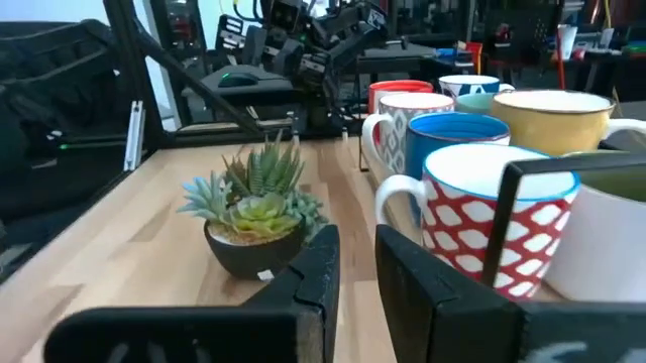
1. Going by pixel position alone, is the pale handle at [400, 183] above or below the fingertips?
above
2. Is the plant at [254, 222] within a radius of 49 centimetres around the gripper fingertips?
yes
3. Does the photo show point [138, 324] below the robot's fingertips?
yes
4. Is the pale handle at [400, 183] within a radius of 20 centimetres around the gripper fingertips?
yes
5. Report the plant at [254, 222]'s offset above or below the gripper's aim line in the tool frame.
down by 8.4 centimetres
